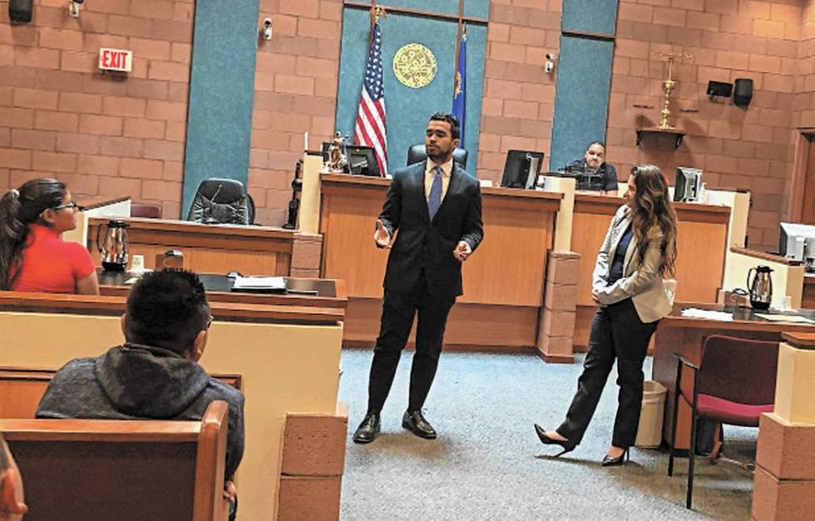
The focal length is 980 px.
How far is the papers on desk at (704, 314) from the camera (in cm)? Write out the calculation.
Edge pixels: (681, 311), (732, 317)
Physical size ≈ 23.9 cm
Size in the image = √((732 - 681)² + (317 - 311)²) = 51 px
Depth = focal length × physical size / size in the image = 980 × 23.9 / 51 = 459.3 cm
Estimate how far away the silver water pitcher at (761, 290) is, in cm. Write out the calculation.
Edge pixels: (759, 265), (759, 310)
Physical size ≈ 22.7 cm
Size in the image = 310 - 265 = 45 px
Depth = focal length × physical size / size in the image = 980 × 22.7 / 45 = 494.4 cm
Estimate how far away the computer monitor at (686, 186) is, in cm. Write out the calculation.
Edge pixels: (686, 167), (686, 202)
Physical size ≈ 26.2 cm
Size in the image = 202 - 167 = 35 px
Depth = focal length × physical size / size in the image = 980 × 26.2 / 35 = 733.6 cm
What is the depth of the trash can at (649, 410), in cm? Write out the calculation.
Edge pixels: (656, 381), (647, 449)
Physical size ≈ 33.6 cm
Size in the image = √((656 - 647)² + (449 - 381)²) = 69 px
Depth = focal length × physical size / size in the image = 980 × 33.6 / 69 = 477.2 cm
